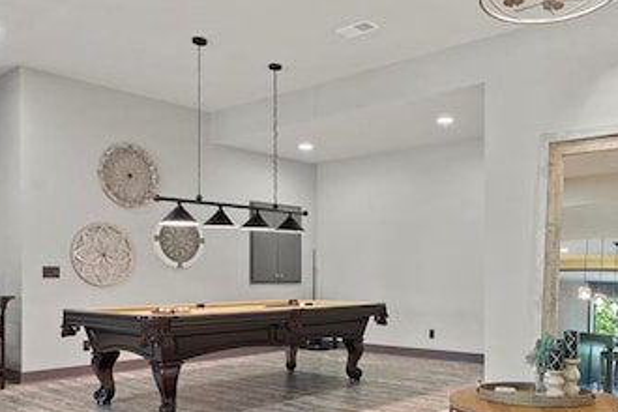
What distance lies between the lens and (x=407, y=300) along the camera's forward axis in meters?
8.02

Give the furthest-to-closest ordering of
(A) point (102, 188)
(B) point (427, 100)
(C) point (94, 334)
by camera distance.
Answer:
(A) point (102, 188)
(B) point (427, 100)
(C) point (94, 334)

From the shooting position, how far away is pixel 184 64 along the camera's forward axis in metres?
6.38

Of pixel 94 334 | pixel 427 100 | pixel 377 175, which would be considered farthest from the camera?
pixel 377 175

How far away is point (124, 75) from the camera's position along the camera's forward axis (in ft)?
22.1

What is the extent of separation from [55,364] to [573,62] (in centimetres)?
575

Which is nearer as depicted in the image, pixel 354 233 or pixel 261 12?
pixel 261 12

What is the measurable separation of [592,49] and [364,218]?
179 inches

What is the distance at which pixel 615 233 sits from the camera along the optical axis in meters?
4.37

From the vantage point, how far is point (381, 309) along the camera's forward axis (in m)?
6.13

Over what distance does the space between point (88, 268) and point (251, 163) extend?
8.81 ft

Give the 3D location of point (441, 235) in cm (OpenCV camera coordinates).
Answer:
(177, 39, 774)

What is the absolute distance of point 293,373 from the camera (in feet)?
20.8

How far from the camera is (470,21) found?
5.05 meters

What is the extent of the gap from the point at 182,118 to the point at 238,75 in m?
1.45

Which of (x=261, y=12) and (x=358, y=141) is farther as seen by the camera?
(x=358, y=141)

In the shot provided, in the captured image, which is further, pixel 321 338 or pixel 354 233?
pixel 354 233

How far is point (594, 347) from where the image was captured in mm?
4349

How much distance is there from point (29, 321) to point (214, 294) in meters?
2.24

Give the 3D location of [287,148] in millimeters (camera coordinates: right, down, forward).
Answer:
(-251, -746, 8375)

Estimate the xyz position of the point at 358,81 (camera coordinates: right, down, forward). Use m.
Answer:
(0.56, -1.29, 6.47)

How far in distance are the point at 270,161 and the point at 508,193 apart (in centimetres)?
439

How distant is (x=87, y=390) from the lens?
575 cm
